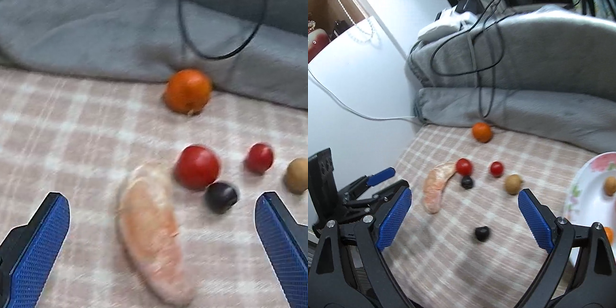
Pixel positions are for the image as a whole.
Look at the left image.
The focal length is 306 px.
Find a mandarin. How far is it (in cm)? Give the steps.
Pixel: (187, 91)
Edges: (180, 114), (195, 68)
Size in the image = sqrt((195 - 180)^2 + (114 - 68)^2) = 48 px
True size ≈ 4.4 cm
Distance from the camera = focal length * true size / size in the image = 306 * 4.4 / 48 = 28.1 cm
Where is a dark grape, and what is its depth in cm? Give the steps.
Pixel: (221, 197)
Edges: (208, 208), (232, 184)
Size in the image = sqrt((232 - 208)^2 + (208 - 184)^2) = 34 px
True size ≈ 2.5 cm
Distance from the camera = focal length * true size / size in the image = 306 * 2.5 / 34 = 22.5 cm
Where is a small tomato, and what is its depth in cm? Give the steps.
Pixel: (259, 156)
Edges: (252, 173), (267, 143)
Size in the image = sqrt((267 - 252)^2 + (173 - 143)^2) = 34 px
True size ≈ 2.9 cm
Distance from the camera = focal length * true size / size in the image = 306 * 2.9 / 34 = 26.1 cm
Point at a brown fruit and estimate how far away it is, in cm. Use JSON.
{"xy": [300, 175], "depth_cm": 23.9}
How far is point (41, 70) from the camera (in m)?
0.273
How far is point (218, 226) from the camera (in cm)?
21.2
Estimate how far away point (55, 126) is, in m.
0.237
